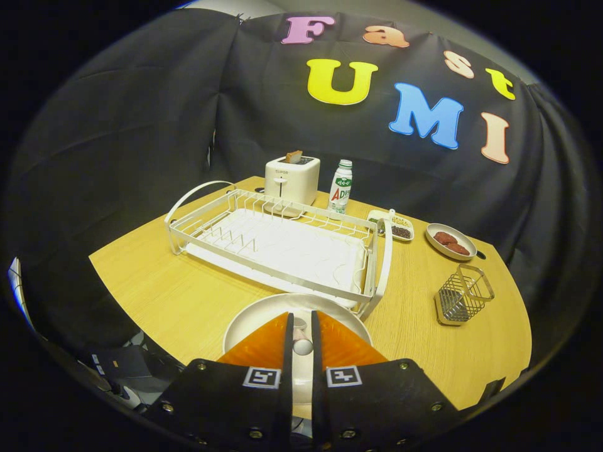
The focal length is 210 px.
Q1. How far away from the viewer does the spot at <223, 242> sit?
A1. 44.2 cm.

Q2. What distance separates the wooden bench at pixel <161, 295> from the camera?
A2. 28.6 cm.

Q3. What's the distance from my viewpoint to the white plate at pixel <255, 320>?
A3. 24.4 cm.

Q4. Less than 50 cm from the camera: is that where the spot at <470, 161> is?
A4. No.

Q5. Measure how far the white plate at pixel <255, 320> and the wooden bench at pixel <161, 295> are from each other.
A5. 19.4 cm.

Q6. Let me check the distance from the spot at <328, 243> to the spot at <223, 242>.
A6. 23.9 cm.

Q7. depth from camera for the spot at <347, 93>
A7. 72.1 cm.

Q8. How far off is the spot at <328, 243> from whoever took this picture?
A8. 47.0 cm.

